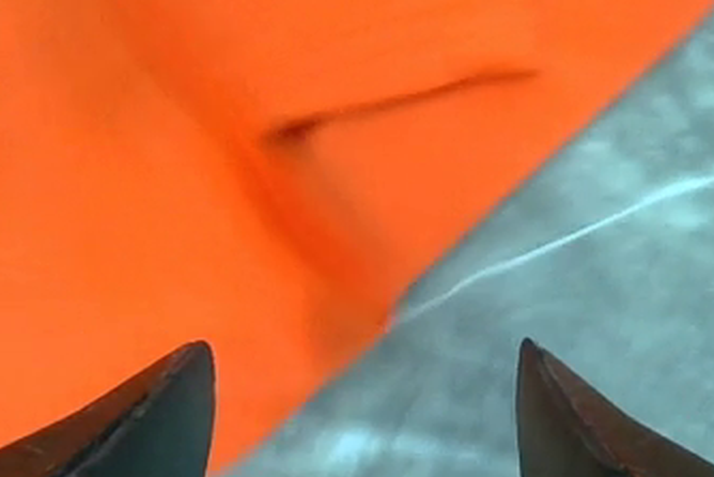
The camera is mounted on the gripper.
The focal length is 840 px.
forward reach from the jaw tips to the orange t-shirt at [120, 73]: 86 mm
the orange t-shirt at [120, 73] left-right offset relative to the gripper: 62 mm left
